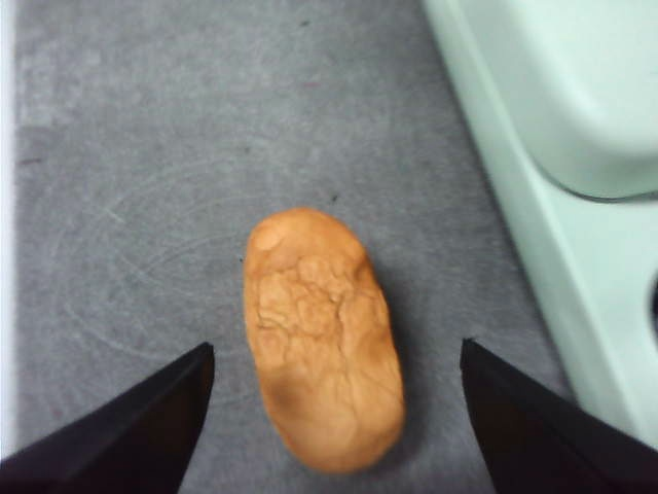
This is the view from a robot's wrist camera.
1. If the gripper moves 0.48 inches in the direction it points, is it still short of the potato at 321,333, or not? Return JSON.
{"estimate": true}
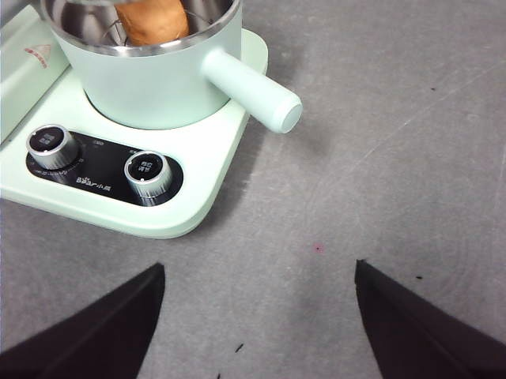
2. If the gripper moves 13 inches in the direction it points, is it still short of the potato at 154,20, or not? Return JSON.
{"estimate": false}
